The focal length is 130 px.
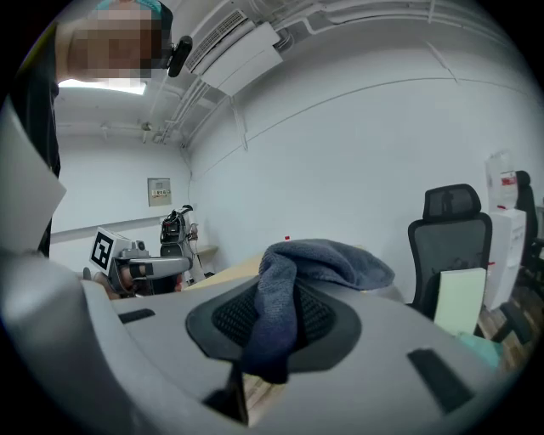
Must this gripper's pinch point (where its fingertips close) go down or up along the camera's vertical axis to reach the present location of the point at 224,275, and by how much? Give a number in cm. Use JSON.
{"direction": "down", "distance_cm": 40.9}

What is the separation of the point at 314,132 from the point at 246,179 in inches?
38.83

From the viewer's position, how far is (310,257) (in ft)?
0.305

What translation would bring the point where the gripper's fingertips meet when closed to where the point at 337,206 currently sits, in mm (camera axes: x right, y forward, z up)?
(573, 976, 118)

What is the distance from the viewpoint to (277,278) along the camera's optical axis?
8.4 centimetres

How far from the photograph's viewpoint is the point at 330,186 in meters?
1.101

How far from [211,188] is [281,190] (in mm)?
1426

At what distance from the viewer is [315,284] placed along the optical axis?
8.3cm

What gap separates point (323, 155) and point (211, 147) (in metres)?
1.953

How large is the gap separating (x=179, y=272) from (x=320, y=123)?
1451mm

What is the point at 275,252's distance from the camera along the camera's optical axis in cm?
9.6

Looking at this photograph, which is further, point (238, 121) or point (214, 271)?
point (214, 271)

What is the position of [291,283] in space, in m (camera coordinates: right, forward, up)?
(0.012, 0.084, -0.050)

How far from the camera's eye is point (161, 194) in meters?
2.014

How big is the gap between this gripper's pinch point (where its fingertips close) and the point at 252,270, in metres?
0.904

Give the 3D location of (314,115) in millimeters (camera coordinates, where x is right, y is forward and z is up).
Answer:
(394, 1072, 1000)

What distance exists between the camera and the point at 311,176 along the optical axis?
46.50 inches

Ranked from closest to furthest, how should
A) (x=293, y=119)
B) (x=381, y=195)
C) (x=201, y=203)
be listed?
(x=381, y=195) < (x=293, y=119) < (x=201, y=203)

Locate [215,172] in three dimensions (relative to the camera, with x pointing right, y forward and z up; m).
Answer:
(-1.013, 2.008, 0.703)

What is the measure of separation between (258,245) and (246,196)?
2.209 feet

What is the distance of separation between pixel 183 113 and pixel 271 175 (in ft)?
6.701

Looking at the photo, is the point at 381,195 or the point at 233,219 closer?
the point at 381,195

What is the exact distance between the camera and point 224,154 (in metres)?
1.826

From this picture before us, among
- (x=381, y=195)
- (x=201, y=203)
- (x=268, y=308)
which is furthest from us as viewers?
(x=201, y=203)

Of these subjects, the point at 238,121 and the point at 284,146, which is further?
the point at 238,121

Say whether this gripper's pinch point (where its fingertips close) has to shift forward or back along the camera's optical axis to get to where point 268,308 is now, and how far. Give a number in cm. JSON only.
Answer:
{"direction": "back", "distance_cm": 2.8}

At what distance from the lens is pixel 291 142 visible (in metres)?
1.243
